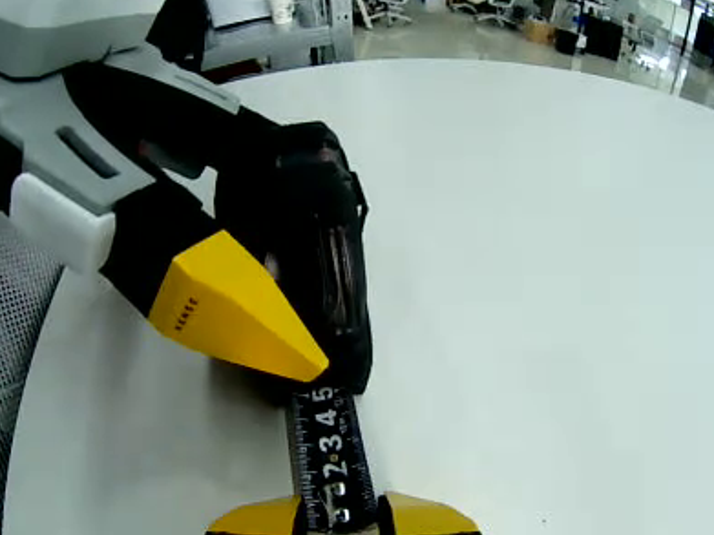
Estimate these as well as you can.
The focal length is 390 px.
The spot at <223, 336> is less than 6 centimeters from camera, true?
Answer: no
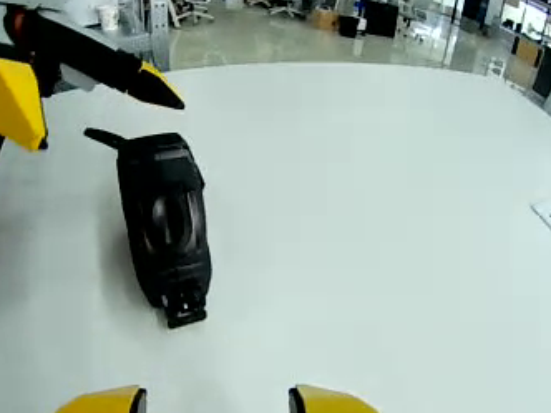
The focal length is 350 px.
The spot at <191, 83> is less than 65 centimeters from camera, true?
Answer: yes
